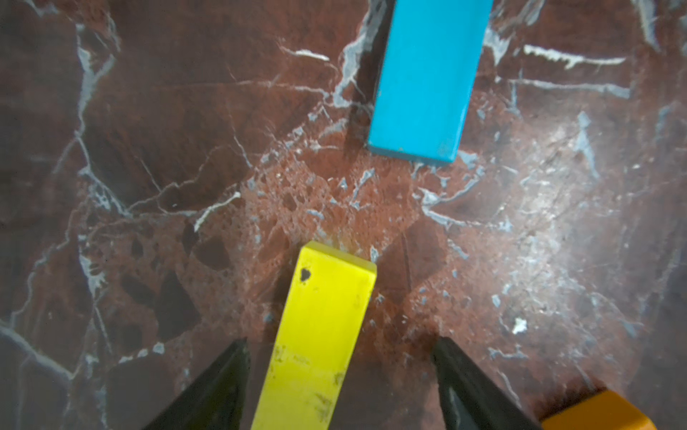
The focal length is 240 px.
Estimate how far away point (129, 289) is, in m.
0.115
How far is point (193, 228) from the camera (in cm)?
10.8
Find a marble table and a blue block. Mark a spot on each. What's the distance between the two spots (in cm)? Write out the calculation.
Marble table: at (148, 186), depth ~ 10.9 cm
Blue block: at (428, 75), depth ~ 7.6 cm
Difference in the image plane ~ 11.9 cm
Depth difference = 10.9 - 7.6 = 3.3 cm
Straight-line distance = sqrt(difference in the image plane**2 + depth difference**2) = sqrt(11.9**2 + 3.3**2) = 12.3 cm
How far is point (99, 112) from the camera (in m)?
0.110
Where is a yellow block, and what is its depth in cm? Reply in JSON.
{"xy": [315, 334], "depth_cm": 9.0}
